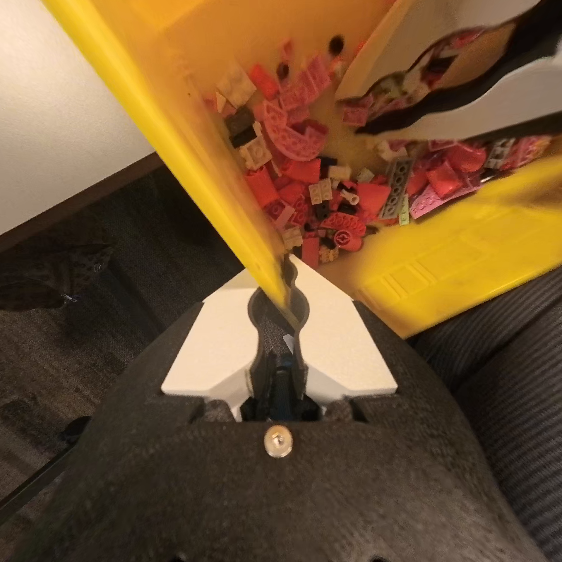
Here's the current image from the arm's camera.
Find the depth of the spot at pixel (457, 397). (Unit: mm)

Close to 171 millimetres.

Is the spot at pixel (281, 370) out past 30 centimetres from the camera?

Yes.

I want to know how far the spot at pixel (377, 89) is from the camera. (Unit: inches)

About 6 inches from the camera.

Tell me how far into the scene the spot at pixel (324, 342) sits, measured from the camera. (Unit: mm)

Roughly 78 millimetres from the viewpoint.

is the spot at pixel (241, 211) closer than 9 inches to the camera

Yes.

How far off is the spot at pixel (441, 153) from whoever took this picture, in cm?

Roughly 18 centimetres.

